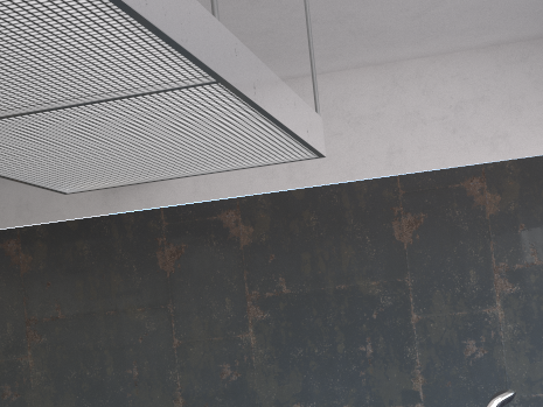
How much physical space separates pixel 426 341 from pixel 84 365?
262 cm

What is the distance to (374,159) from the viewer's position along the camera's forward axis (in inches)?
295

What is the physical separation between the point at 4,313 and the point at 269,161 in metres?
3.83

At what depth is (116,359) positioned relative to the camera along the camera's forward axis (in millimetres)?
7822

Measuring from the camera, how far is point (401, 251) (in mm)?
7375

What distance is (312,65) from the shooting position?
16.6 feet

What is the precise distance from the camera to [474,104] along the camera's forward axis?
7.36 m

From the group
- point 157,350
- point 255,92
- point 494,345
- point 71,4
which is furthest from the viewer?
point 157,350

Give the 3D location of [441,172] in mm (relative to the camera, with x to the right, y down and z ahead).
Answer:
(1207, -219, 7368)

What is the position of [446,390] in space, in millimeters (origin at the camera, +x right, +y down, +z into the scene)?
(1232, 1312, 7188)

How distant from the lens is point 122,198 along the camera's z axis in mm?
7949

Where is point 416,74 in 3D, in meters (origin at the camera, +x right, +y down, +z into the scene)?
(1.03, -0.92, 7.49)

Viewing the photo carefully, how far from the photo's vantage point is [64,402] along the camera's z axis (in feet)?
25.9

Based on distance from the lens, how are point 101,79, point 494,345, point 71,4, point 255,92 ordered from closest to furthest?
point 71,4 → point 101,79 → point 255,92 → point 494,345

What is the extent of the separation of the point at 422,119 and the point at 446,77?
1.11ft

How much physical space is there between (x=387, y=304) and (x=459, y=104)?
1507 mm

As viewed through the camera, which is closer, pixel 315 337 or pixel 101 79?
pixel 101 79

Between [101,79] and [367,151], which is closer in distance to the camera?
[101,79]

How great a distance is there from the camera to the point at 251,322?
759 centimetres

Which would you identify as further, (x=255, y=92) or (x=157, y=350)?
(x=157, y=350)

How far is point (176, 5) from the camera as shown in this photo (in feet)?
9.90

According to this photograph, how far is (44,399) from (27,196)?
1592 millimetres

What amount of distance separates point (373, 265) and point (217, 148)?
9.87ft
